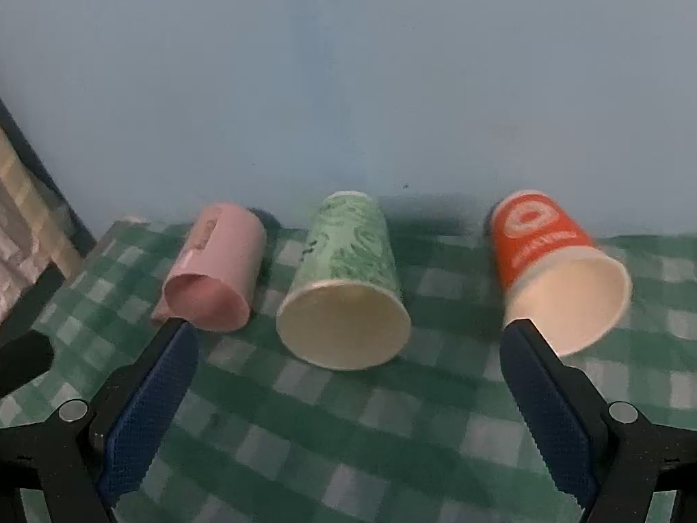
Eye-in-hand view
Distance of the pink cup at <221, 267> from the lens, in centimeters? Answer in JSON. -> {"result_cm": 32.2}
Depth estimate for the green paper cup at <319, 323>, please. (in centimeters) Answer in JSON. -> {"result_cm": 27.0}
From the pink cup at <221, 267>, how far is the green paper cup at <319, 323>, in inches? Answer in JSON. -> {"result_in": 4.1}
